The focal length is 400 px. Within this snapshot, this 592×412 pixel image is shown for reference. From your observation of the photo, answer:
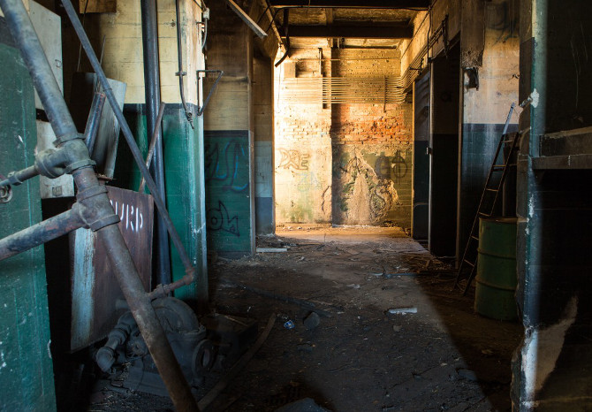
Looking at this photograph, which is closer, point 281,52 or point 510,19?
point 510,19

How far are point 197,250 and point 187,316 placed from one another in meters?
1.49

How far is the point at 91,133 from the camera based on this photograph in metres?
2.75

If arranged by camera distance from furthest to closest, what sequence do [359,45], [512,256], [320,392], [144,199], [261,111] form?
[359,45] → [261,111] → [512,256] → [144,199] → [320,392]

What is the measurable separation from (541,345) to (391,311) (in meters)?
2.33

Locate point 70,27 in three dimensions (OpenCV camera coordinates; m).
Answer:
(-2.26, -1.78, 3.98)

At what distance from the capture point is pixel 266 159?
9.40m

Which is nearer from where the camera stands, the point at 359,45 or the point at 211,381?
the point at 211,381

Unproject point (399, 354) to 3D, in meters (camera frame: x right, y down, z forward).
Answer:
(0.91, 1.31, 3.50)

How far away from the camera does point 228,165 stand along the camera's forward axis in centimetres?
728

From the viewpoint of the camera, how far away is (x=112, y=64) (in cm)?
418

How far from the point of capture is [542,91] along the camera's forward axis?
81.5 inches

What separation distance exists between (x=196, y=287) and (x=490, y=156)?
4642 mm

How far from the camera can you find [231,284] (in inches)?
221

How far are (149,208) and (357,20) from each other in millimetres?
8379

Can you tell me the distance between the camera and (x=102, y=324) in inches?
117

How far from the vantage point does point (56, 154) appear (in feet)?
4.01

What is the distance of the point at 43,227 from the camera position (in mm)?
1279

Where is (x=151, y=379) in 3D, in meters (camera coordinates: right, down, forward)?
(-1.06, 1.27, 2.91)

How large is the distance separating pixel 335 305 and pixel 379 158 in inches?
305

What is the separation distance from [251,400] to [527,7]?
9.76ft

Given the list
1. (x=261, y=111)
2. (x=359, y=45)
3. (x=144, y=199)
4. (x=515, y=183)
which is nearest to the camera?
(x=144, y=199)

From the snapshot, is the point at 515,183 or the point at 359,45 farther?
the point at 359,45
